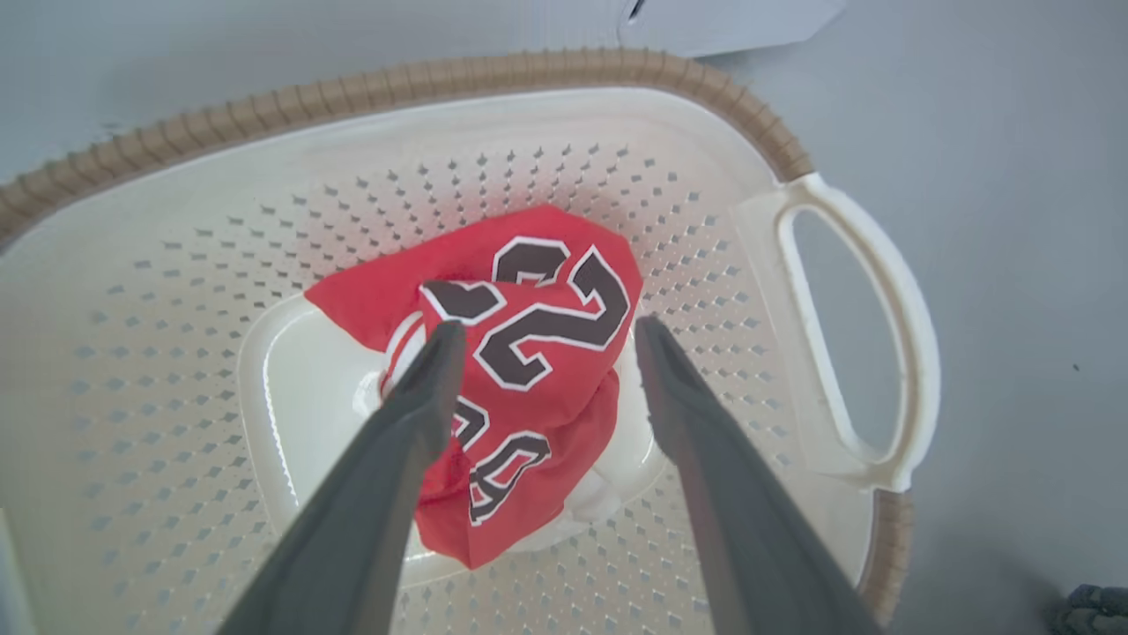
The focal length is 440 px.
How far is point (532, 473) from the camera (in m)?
0.21
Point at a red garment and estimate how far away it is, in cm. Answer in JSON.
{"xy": [542, 301], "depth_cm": 19.5}
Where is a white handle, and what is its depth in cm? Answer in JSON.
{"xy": [840, 455], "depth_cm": 16.4}
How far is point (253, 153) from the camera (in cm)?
14.0
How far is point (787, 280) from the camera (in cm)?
17.3
